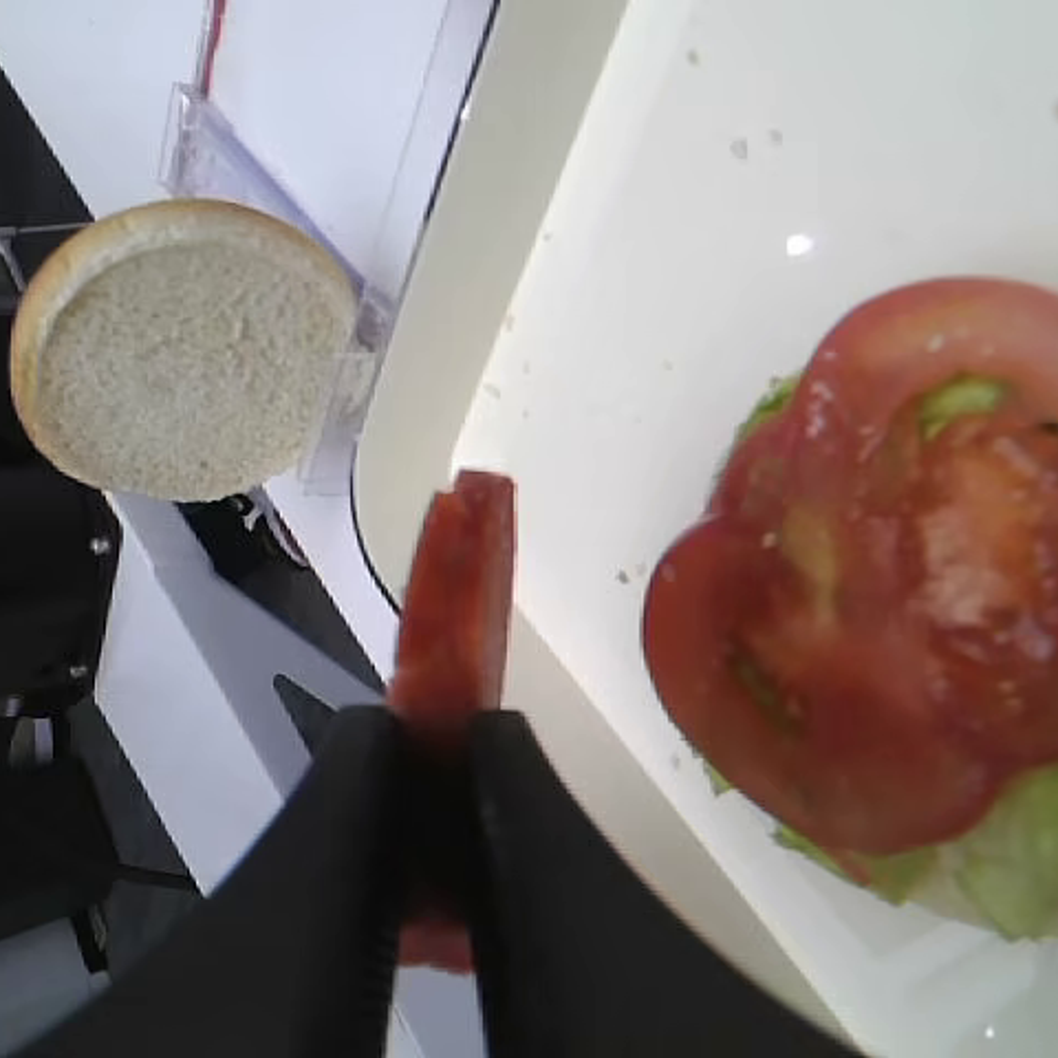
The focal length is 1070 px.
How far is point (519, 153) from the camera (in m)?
0.224
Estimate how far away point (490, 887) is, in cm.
9.0
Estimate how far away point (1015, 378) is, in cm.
13.3
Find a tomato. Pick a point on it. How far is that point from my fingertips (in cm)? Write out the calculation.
Where the fingertips would meet: at (433, 793), depth: about 11.9 cm
Tomato: at (887, 627), depth: about 14.9 cm
Ahead = object depth - fingertip depth = 14.9 - 11.9 = 3.0 cm
Right of the fingertips: about 6.2 cm
Down from the fingertips: about -1.5 cm
Straight-line distance = sqrt(ahead^2 + right^2 + down^2) = sqrt(3.0^2 + 6.2^2 + (-1.5)^2) = 7.0 cm
